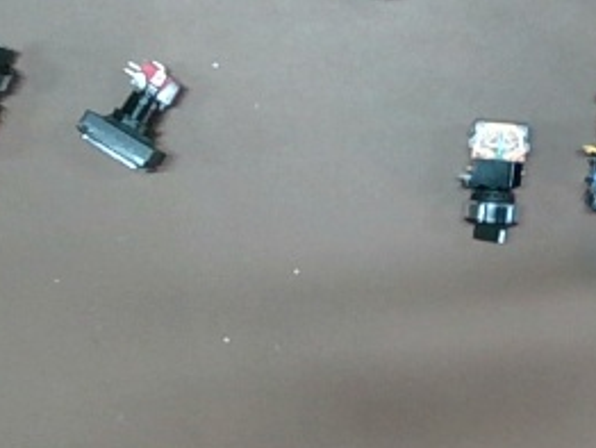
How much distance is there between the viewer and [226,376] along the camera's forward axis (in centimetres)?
61.0

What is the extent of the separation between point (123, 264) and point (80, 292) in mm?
36

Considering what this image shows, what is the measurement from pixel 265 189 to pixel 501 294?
172 mm

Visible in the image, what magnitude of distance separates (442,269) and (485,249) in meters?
0.032

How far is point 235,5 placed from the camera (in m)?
0.575

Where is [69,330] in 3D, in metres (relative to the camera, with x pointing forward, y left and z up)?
(0.620, 0.153, -0.073)

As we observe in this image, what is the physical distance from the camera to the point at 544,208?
0.565 metres

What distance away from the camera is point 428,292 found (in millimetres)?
583

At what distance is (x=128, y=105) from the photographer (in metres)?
0.577

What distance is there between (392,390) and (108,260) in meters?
0.210

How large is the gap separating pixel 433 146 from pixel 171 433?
26.6 cm

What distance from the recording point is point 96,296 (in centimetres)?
61.4

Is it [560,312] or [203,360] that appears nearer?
[560,312]

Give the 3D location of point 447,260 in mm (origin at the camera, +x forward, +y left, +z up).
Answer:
(579, -100, -24)

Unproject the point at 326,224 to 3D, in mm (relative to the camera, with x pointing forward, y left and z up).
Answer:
(586, -20, 0)

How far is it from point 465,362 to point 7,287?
0.314 metres

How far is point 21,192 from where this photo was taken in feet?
2.006

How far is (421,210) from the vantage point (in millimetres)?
576

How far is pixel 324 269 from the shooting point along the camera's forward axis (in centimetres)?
59.0

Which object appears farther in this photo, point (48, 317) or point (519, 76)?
point (48, 317)
